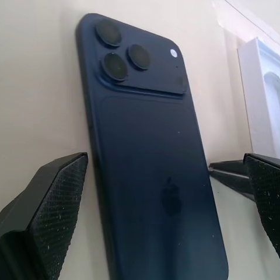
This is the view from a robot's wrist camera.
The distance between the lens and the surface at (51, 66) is 11cm.
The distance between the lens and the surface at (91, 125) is 11cm.
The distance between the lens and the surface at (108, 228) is 10cm.
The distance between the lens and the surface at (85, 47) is 12cm.
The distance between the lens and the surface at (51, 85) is 11cm.
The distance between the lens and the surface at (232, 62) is 22cm.
